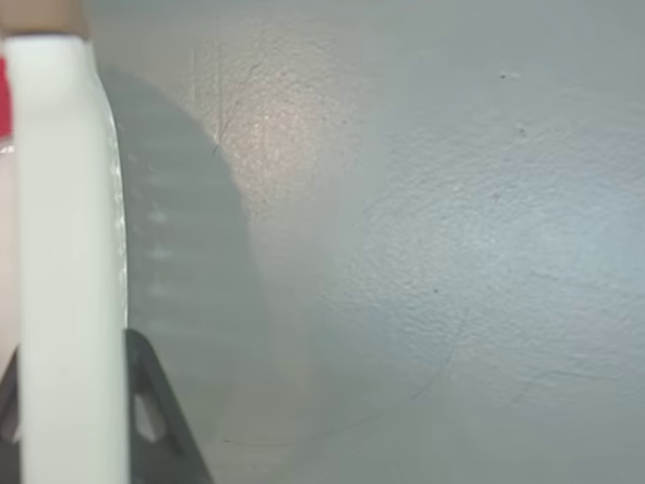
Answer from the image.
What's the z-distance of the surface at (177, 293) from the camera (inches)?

~8.5 inches

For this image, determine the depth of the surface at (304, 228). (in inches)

~8.6 inches

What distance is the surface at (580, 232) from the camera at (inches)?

~8.5 inches

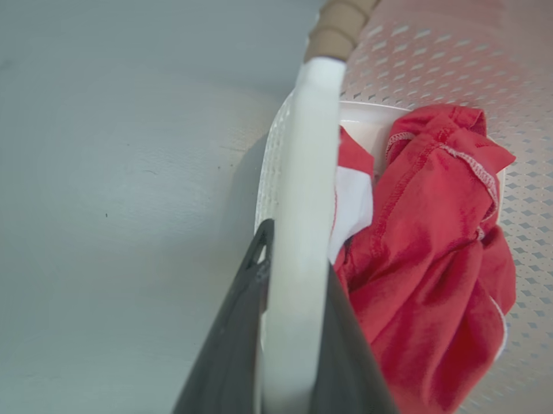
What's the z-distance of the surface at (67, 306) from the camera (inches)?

~8.0 inches

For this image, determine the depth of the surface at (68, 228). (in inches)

~8.0 inches

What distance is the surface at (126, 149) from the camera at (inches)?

~8.4 inches

